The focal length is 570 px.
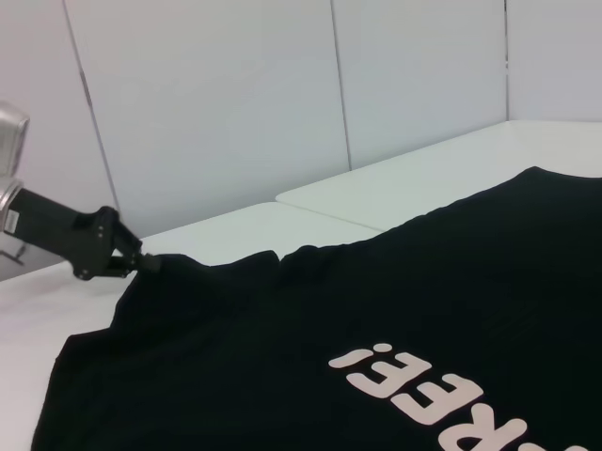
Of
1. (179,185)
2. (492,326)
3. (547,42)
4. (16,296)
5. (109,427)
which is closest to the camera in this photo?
(109,427)

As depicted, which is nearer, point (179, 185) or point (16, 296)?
point (16, 296)

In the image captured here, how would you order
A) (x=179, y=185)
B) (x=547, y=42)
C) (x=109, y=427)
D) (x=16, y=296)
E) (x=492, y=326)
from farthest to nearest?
(x=547, y=42) → (x=179, y=185) → (x=16, y=296) → (x=492, y=326) → (x=109, y=427)

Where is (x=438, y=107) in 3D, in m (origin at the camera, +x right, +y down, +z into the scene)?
(0.249, -0.226, 1.084)

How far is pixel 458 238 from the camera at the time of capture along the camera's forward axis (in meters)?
0.61

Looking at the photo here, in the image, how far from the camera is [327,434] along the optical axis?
13.22 inches

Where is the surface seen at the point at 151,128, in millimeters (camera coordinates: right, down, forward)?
(-224, -142, 826)

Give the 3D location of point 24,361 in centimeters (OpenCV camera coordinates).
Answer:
(-24.1, 11.5, 49.1)

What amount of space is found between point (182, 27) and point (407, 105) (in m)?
0.43

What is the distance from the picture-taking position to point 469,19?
1072 mm

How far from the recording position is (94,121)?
2.584ft

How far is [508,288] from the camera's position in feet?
1.58

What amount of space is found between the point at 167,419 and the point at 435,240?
34.8cm

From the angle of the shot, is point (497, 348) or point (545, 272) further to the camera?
point (545, 272)

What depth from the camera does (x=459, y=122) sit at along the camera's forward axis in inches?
44.13

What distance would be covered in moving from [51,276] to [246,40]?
0.44m

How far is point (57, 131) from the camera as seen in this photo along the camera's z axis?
30.24 inches

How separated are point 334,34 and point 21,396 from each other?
71.8 centimetres

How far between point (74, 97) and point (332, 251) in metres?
0.42

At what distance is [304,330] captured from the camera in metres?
0.46

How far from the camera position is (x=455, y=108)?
1.11 m

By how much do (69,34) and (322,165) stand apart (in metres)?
0.43
